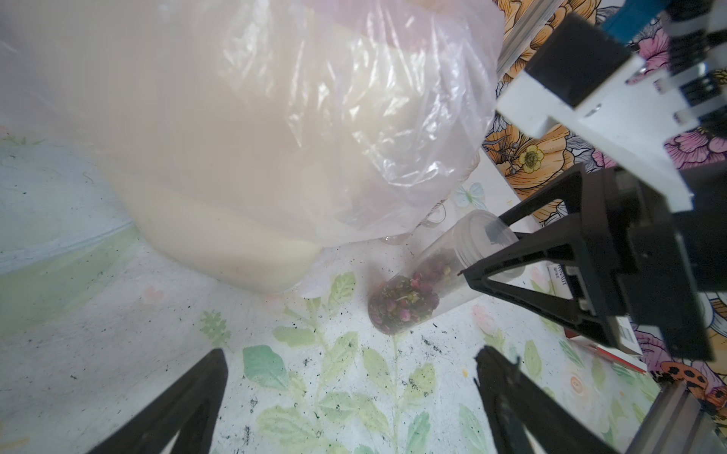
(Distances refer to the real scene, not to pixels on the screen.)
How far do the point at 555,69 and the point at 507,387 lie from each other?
12.5 cm

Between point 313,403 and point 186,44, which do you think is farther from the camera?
point 313,403

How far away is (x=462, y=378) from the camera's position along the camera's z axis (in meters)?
0.318

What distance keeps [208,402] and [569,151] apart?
2.532 ft

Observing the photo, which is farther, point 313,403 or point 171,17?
point 313,403

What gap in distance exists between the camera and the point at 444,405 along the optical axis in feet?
0.961

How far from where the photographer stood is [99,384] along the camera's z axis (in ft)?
0.666

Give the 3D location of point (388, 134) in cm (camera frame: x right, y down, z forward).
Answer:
(1.2, -3.0, 9.5)

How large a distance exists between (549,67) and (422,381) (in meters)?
0.303

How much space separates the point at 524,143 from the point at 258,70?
773mm

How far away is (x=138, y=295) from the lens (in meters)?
0.242

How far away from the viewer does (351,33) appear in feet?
0.253

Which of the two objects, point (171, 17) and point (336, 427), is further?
point (336, 427)

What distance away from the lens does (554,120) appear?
12.6cm

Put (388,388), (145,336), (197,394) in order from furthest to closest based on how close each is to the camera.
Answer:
(388,388), (145,336), (197,394)

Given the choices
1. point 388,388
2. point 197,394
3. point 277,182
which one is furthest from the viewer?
point 388,388

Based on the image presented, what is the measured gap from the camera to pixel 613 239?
0.127m

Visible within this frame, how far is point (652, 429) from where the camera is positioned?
15.35 inches

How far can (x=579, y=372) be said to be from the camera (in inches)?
15.47

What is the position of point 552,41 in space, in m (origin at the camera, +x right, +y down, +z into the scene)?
(0.086, -0.073, 0.111)

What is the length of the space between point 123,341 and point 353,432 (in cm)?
22.3

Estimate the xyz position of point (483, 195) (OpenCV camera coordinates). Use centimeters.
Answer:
(27.9, -4.9, 55.5)

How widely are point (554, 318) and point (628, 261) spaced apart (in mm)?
51
